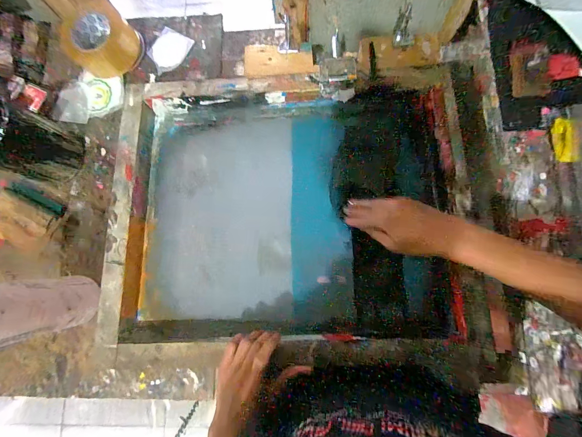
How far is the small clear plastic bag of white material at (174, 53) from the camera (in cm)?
56.8
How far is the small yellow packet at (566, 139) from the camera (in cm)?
48.7
